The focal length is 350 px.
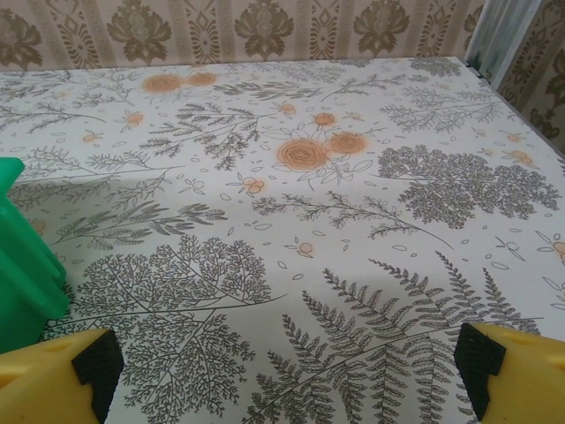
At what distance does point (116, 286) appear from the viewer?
0.637 feet

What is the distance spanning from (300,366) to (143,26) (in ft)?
1.284

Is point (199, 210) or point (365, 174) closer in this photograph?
point (199, 210)

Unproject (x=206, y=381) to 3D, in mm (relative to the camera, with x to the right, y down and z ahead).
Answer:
(-37, 80, 161)

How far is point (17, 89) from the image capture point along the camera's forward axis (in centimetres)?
34.0

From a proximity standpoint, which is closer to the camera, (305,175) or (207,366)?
(207,366)

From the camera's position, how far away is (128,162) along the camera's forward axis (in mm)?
268

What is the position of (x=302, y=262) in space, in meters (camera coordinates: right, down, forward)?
(0.010, 0.031, 0.208)

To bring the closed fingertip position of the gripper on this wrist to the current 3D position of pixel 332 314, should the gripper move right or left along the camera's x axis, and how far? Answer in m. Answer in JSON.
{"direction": "right", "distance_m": 0.024}

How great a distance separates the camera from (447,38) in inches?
17.05

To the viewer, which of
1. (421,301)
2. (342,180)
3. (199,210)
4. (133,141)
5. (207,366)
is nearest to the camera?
(207,366)

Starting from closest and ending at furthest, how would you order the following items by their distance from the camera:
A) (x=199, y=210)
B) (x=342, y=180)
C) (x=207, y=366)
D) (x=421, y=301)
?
1. (x=207, y=366)
2. (x=421, y=301)
3. (x=199, y=210)
4. (x=342, y=180)

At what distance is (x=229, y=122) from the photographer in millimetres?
307

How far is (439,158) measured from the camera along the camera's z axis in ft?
0.911

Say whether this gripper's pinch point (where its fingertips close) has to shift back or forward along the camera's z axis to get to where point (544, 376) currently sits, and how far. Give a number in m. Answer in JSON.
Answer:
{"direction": "back", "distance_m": 0.029}

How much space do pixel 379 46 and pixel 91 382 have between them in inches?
18.10

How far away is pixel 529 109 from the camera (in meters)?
0.398

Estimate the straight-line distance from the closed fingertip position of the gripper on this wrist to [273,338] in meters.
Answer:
0.088

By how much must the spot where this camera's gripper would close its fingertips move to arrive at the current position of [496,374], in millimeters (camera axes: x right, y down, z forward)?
(47, 2, -15)

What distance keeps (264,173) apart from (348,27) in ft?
0.852

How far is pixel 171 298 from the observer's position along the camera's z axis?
19.0cm

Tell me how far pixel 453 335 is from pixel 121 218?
21.2 cm

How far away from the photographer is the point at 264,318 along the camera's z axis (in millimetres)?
183

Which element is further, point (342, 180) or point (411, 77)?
point (411, 77)

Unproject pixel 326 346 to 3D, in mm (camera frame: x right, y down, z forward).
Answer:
(21, 68, 173)

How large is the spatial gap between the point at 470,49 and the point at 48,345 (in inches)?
20.62

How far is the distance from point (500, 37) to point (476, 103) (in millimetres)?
141
